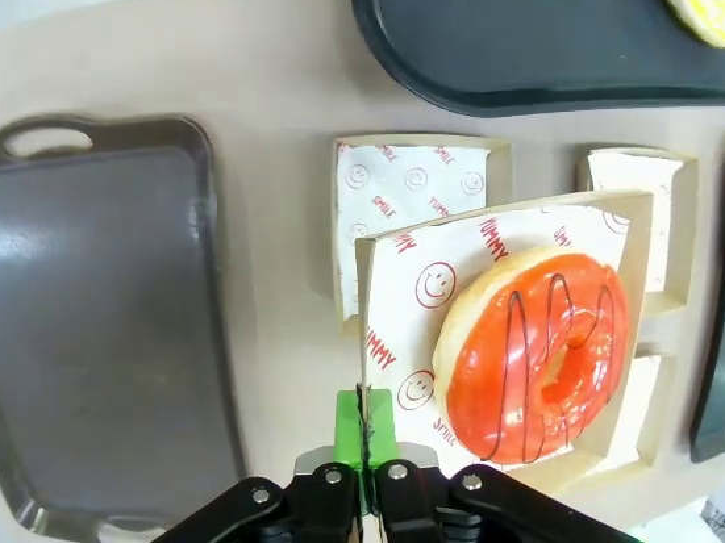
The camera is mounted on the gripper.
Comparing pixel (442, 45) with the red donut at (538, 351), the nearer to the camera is the red donut at (538, 351).
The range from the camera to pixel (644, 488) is 47 cm.
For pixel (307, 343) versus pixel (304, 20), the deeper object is pixel (307, 343).
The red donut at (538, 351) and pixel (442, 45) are 25 cm apart.
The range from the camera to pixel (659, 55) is 34 cm.
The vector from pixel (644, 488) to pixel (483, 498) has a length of 54 cm.
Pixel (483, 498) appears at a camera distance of 9 cm.
